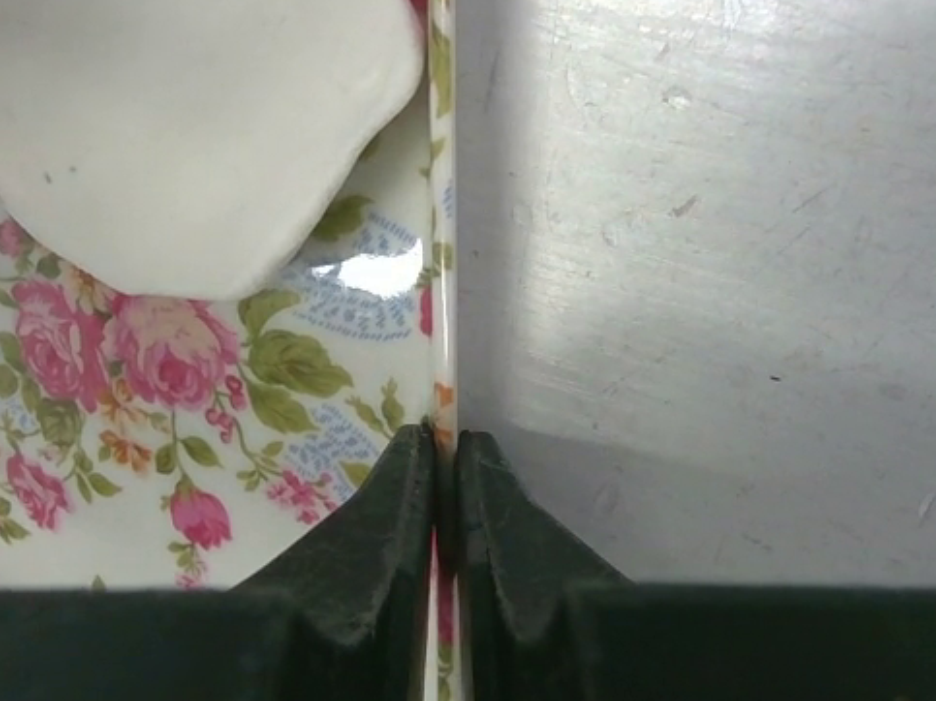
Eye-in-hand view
If someone accidentally deleted half the image and the dough vanished, which half went, left or right?
Left.
If the image were cropped to keep only x >= width / 2, would the dough be cut out?
Yes.
